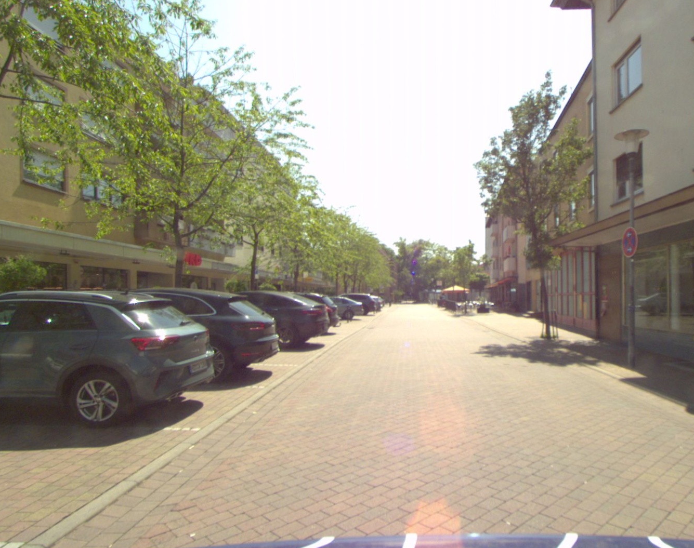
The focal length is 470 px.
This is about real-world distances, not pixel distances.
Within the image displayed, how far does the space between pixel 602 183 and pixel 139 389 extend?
14055mm

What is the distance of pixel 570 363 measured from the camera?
10.3 meters

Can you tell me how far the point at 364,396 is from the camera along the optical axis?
7.78 meters

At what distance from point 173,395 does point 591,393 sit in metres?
6.28

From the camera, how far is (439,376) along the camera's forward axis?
29.6 feet

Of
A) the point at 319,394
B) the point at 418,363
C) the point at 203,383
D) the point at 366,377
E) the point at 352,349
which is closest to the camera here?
the point at 203,383

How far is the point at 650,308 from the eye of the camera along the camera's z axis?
11629mm

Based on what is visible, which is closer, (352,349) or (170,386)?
(170,386)

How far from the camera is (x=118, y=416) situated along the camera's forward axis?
5631 mm

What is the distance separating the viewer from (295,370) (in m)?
10.7

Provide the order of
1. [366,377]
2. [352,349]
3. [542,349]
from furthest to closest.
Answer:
[352,349], [542,349], [366,377]

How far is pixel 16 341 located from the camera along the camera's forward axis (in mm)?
5897

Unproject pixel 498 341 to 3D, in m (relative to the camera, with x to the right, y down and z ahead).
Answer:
(5.36, 2.36, 15.70)

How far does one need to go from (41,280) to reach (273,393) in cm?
848

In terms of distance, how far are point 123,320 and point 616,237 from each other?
37.8ft

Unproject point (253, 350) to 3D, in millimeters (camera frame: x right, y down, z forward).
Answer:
(-1513, 1346, 8475)

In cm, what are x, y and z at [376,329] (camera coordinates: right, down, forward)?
(168, 276, 2303)

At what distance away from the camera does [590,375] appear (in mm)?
8940

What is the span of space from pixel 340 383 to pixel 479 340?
8568 mm

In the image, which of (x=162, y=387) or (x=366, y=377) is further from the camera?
(x=366, y=377)

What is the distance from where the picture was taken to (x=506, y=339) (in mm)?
16647

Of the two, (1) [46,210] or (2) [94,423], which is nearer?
(2) [94,423]

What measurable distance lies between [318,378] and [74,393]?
464 cm
